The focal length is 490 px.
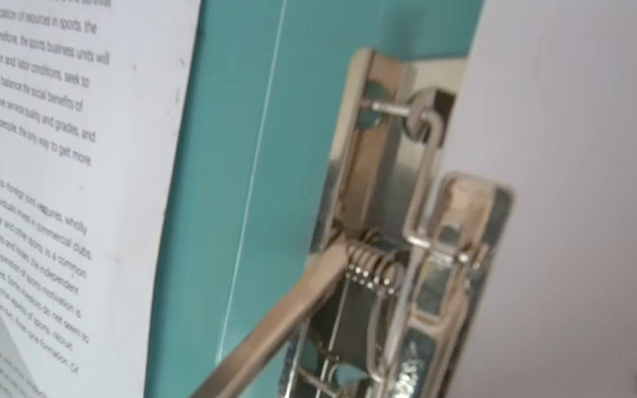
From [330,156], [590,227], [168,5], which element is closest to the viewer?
[590,227]

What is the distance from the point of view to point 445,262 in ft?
0.264

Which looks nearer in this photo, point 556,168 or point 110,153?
point 556,168

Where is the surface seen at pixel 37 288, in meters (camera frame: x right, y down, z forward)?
(-0.093, 0.028, 0.151)

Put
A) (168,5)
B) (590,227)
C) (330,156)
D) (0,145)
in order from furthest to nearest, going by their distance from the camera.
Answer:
1. (0,145)
2. (168,5)
3. (330,156)
4. (590,227)

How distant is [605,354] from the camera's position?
7.0 cm

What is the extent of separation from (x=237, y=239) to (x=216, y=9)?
4.5 centimetres

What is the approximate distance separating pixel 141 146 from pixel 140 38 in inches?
0.91

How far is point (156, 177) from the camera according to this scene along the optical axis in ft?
0.387

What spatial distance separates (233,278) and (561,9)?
7.3 cm

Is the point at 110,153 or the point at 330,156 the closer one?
the point at 330,156

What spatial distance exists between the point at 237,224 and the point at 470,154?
0.049 metres

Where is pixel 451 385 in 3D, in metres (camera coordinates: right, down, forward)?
(0.022, 0.030, 0.080)

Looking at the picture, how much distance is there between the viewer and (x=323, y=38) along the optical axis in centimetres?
9.3

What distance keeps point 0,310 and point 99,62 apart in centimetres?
10.3

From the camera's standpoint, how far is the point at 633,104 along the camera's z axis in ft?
0.226

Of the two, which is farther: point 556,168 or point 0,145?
point 0,145

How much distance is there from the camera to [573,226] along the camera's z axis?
72mm

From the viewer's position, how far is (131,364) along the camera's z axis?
126 mm

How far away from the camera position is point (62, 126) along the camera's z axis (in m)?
0.139

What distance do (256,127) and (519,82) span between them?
4.9cm

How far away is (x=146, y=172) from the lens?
0.394ft

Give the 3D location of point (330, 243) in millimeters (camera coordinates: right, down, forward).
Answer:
(2, 8, 86)
